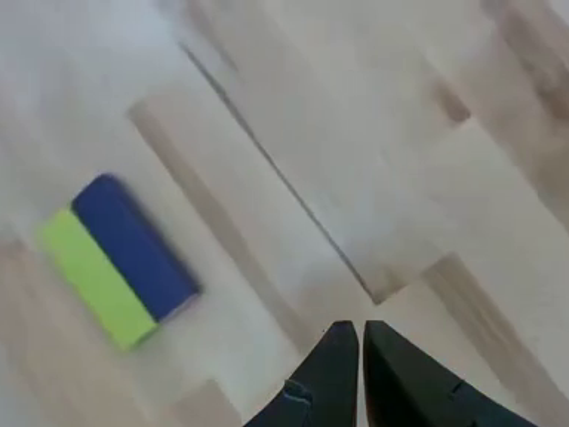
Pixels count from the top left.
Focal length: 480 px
Q: In the real world, how wide is the yellow-green block @ <82, 261>, in centimeters? Roughly is fine. Format: JSON
A: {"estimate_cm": 2}
Q: Let me know the length of the yellow-green block @ <82, 261>. Measure in centimeters. Roughly is fine. Format: JSON
A: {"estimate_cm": 8}
